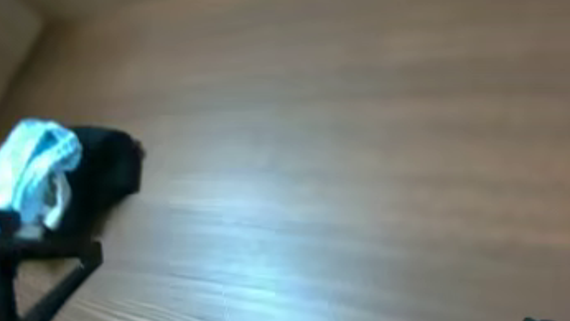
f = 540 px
Say the depth of point (378, 116). about 0.579 m
Estimate depth: point (172, 172). about 0.681 m
As seen in the photo, which lies farther from the camera: point (376, 22) or point (9, 91)? point (9, 91)
Compute the depth of point (280, 7) in camera coordinates. about 0.749 m
So how far away from us is point (480, 38) in this picture? about 0.570 m
distance camera point (42, 196) about 0.653 m
Between point (172, 172) and point (9, 91), how far is it? about 0.518 m
what's the real distance point (378, 116) to point (376, 22) about 0.140 m
